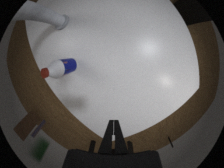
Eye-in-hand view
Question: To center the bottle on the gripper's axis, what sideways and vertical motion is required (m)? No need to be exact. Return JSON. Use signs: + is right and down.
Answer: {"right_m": -0.17, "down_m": -0.09}

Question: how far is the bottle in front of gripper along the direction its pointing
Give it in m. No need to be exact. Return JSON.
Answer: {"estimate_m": 0.09}

